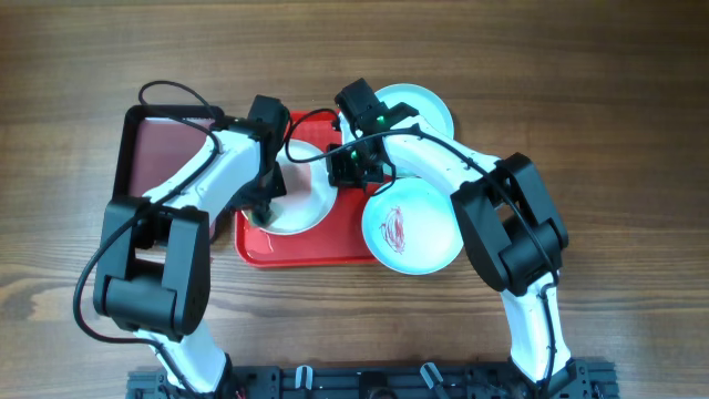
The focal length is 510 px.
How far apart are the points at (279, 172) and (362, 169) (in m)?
0.139
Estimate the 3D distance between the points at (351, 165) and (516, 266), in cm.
36.8
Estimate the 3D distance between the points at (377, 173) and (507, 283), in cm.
38.4
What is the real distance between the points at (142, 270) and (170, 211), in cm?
6.3
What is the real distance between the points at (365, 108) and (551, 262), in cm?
34.8
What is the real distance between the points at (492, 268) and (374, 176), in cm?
36.7
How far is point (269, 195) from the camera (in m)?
0.821
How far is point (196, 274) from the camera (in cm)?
47.6
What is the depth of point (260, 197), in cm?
81.3
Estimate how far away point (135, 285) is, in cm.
47.3
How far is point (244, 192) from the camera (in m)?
0.781
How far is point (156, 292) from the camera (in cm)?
47.0
